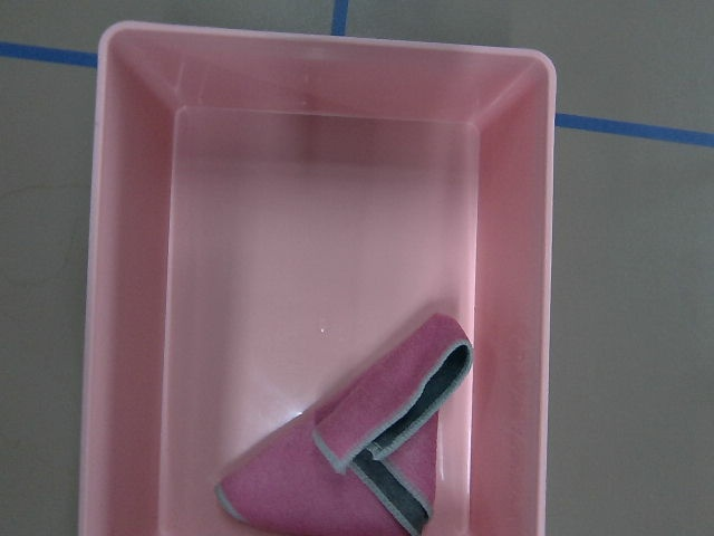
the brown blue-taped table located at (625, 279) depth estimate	39.2 cm.
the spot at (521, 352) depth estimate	30.6 cm.
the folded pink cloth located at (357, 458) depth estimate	35.8 cm.
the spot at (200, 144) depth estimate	37.0 cm.
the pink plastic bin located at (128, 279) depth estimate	30.7 cm.
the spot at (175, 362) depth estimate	36.6 cm.
